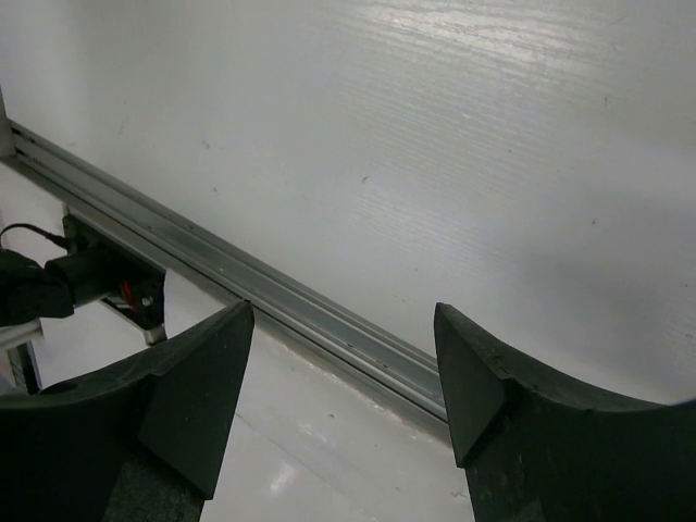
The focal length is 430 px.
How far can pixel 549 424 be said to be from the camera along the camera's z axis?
0.194 ft

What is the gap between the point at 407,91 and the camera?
0.261 metres

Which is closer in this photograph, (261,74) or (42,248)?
(261,74)

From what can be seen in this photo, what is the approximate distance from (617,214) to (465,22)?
13.1 cm

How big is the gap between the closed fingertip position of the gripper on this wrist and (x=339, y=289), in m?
0.197

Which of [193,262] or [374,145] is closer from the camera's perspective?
[374,145]

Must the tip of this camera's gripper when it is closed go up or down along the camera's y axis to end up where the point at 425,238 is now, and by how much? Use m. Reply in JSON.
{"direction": "up", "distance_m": 0.032}

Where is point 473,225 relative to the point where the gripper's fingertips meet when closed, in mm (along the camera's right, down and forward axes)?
(78, -39, 117)

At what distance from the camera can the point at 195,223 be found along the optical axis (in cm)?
42.0

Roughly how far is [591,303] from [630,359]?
3.8cm

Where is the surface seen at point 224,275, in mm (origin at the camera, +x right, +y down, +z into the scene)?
(-134, 18, 431)

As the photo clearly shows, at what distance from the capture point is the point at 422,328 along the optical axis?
0.312 m

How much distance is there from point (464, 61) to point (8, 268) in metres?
0.451

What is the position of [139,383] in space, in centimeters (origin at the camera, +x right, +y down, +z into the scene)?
(-4.0, 2.3, 7.7)

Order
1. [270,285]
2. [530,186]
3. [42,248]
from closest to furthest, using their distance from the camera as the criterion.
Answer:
[530,186], [270,285], [42,248]

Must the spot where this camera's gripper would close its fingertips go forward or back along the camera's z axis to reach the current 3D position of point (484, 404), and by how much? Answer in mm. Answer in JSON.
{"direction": "back", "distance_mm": 59}

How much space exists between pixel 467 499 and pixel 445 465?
0.258 m

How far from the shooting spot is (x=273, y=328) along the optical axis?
1.342 feet

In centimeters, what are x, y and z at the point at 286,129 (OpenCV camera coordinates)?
(-5.3, -9.6, 32.0)

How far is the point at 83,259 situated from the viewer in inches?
19.08

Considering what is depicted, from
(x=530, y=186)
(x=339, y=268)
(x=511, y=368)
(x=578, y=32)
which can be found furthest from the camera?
(x=339, y=268)

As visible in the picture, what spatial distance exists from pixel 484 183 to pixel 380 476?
0.916 ft

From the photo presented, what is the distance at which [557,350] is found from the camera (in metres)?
0.263

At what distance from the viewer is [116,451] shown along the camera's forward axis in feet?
0.221

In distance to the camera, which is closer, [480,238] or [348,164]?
[480,238]

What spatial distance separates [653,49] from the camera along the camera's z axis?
19.3 centimetres

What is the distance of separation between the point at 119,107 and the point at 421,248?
13.54 inches
